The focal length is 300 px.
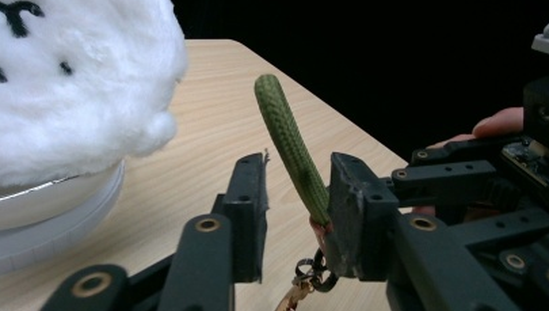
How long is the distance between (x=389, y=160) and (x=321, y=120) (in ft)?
0.415

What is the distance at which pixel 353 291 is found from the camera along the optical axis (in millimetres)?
254

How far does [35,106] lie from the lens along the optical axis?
14.3 centimetres

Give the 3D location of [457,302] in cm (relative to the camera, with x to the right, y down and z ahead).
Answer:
(3.2, 2.6, 5.2)

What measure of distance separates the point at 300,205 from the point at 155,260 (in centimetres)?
15.3

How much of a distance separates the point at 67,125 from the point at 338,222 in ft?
0.455

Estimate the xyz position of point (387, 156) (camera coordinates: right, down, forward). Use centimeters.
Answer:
(18.2, 0.2, 47.6)

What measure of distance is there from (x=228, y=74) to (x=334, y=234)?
41.3 centimetres

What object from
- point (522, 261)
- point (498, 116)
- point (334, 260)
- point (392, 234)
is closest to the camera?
point (392, 234)

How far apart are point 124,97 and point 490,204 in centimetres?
20.2

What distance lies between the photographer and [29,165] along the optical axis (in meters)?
0.139

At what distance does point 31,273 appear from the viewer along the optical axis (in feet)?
0.578

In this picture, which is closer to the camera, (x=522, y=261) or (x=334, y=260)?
(x=522, y=261)

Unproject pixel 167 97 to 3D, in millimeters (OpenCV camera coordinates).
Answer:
(-63, -34, 173)

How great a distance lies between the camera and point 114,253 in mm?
203

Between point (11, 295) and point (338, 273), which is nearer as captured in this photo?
point (338, 273)

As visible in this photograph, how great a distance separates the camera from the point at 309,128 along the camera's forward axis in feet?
1.483

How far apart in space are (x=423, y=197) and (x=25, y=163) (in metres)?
0.198

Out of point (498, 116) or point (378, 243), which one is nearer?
point (378, 243)

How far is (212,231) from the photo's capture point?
0.070m

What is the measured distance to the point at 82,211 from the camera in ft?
0.664

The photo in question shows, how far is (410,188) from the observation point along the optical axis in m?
0.151

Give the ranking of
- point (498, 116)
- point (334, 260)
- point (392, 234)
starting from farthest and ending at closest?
point (498, 116), point (334, 260), point (392, 234)
